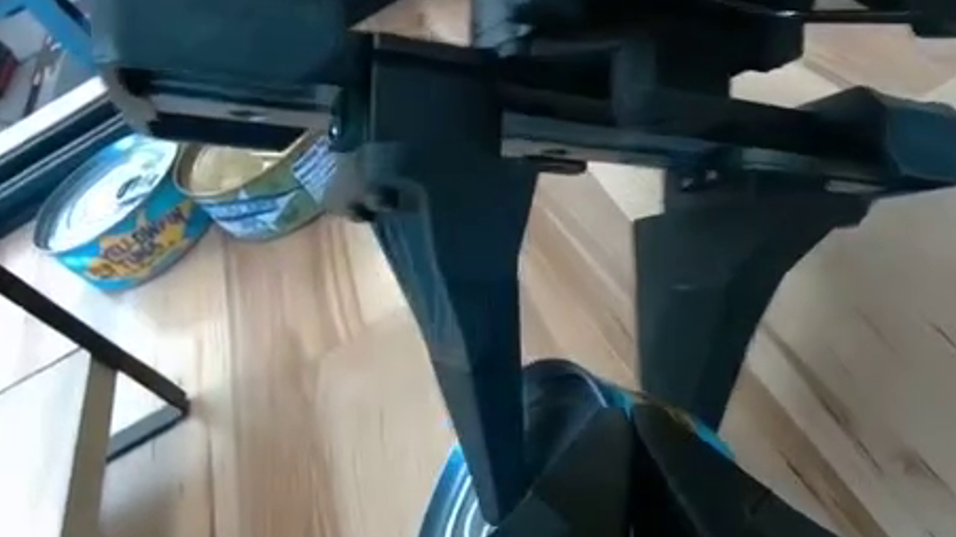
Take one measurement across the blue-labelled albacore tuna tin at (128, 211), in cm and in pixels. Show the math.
Physical size ≈ 6.6 cm
Endpoints: (72, 268), (168, 172)
Apparent size = √((168 - 72)² + (268 - 172)²) = 136 px
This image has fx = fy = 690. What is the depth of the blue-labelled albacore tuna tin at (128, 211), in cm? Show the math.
Distance from the camera = focal length × physical size / apparent size = 690 × 6.6 / 136 = 33.5 cm
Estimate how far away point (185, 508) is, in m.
0.241
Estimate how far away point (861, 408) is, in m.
0.178
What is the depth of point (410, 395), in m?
0.235
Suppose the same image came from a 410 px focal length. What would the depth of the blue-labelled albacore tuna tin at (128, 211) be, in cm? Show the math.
Distance from the camera = focal length × physical size / apparent size = 410 × 6.6 / 136 = 19.9 cm
